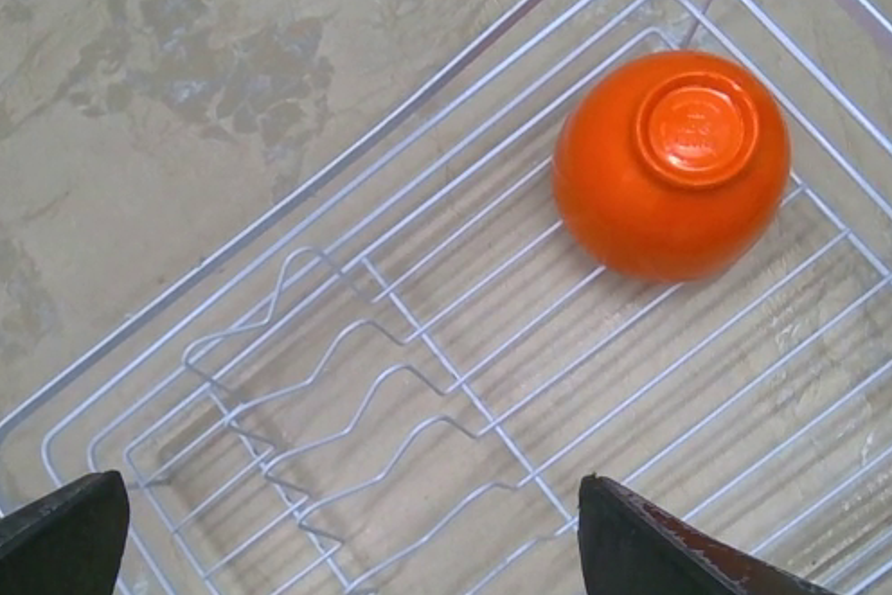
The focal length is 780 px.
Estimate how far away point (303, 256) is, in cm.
44.3
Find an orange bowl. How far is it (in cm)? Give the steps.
Position in the image: (671, 159)
Endpoints: (594, 86), (752, 244)
Size in the image = sqrt((752 - 594)^2 + (244 - 86)^2) = 223 px
True size ≈ 10.2 cm
Depth = focal length * true size / size in the image = 780 * 10.2 / 223 = 35.7 cm
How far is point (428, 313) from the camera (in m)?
0.428
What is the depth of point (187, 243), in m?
0.456
